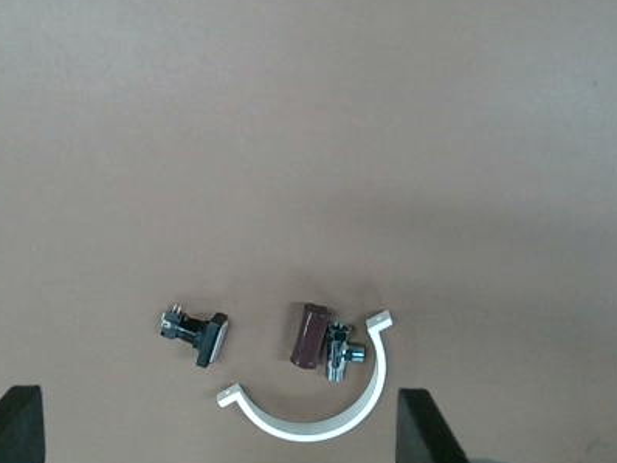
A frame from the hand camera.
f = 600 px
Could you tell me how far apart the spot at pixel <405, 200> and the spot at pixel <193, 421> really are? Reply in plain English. About 0.325 m.
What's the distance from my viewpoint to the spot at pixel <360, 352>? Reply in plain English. 0.630 m from the camera.
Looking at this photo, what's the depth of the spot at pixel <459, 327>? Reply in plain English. Looks like 0.645 m.
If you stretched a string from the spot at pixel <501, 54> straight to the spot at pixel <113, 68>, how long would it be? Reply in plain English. Straight line: 0.377 m.
